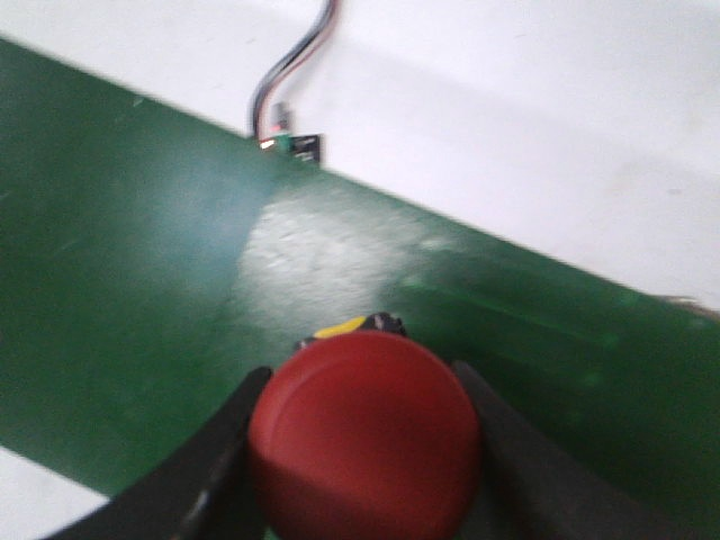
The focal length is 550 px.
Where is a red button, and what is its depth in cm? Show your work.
Position in the image: (366, 428)
Edge pixels: (249, 435), (479, 435)
Size in pixels = 479 - 249 = 230 px
Real size: about 3.6 cm
Depth = focal length * real size / size in pixels = 550 * 3.6 / 230 = 8.6 cm
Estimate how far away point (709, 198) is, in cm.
26.6
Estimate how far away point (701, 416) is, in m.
0.20
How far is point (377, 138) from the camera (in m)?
0.28
